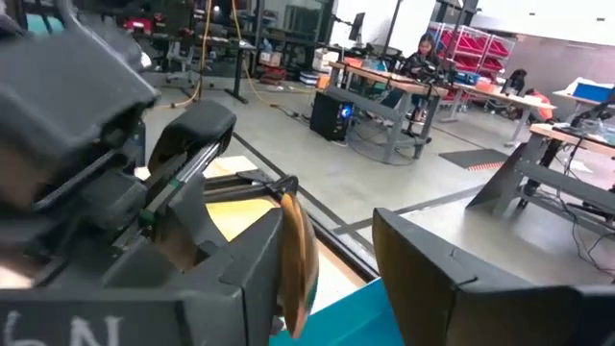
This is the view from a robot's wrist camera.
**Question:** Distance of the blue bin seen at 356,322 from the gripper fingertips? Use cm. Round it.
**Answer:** Approx. 33 centimetres

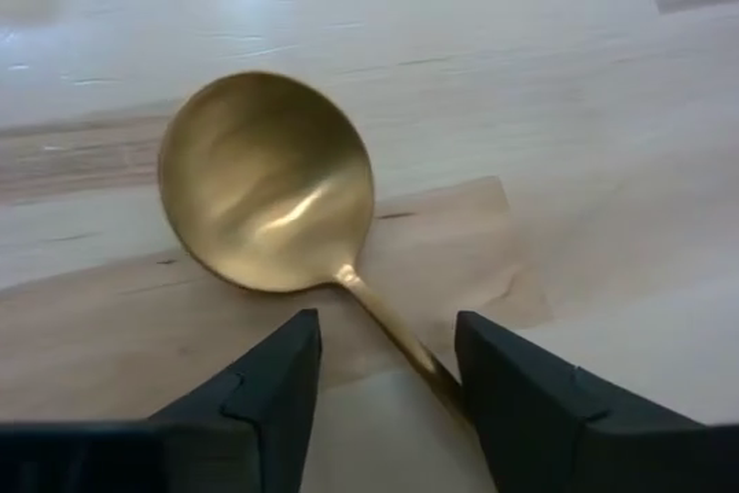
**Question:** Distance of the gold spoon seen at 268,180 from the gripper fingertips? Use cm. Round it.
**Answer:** Approx. 5 centimetres

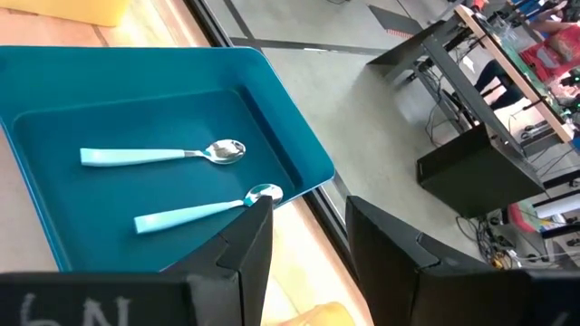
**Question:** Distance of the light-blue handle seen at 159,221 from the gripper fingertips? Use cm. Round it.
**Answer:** Approx. 19 centimetres

